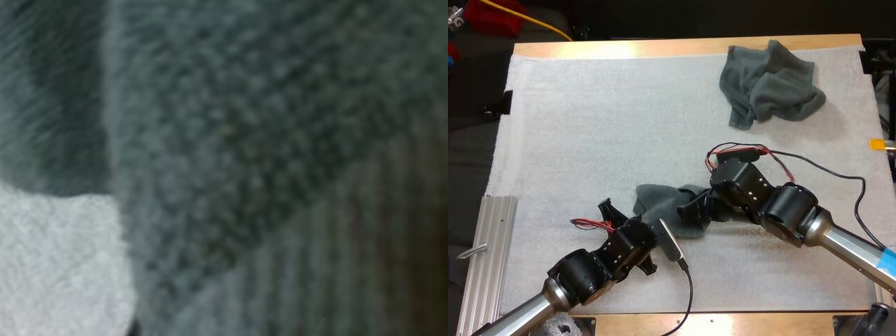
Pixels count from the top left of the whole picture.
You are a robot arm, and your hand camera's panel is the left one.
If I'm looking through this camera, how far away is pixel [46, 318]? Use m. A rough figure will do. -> Approximately 0.29 m
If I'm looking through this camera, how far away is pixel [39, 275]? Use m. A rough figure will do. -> Approximately 0.29 m
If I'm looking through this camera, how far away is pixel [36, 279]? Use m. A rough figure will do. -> Approximately 0.29 m
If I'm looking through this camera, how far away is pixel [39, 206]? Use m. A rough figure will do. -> Approximately 0.29 m
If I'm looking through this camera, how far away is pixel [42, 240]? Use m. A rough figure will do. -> Approximately 0.29 m
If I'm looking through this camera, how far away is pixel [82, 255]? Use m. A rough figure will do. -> Approximately 0.28 m
